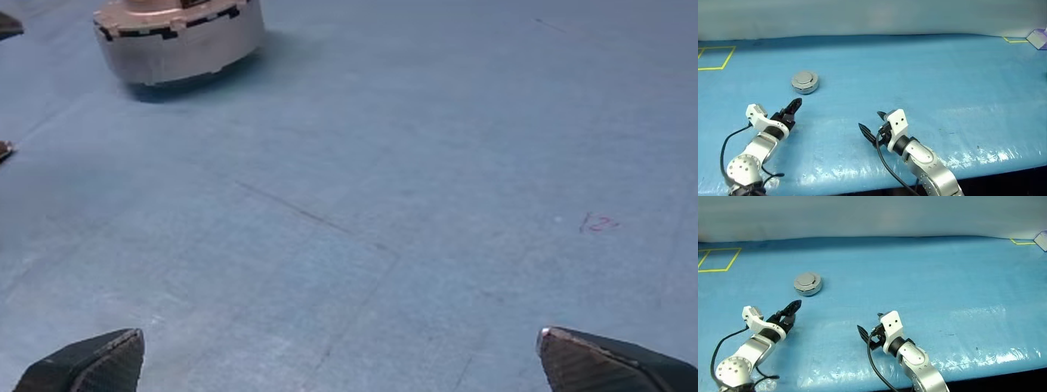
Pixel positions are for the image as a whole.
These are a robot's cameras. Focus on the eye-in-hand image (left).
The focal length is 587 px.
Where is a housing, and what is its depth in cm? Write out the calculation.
Position in the image: (179, 30)
Edge pixels: (96, 39), (260, 14)
Apparent size = √((260 − 96)² + (39 − 14)²) = 166 px
Real size ≈ 9.1 cm
Distance from the camera = focal length × real size ÷ apparent size = 587 × 9.1 ÷ 166 = 32.2 cm
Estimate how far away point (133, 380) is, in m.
0.10
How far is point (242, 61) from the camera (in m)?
0.35
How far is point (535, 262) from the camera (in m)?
0.19
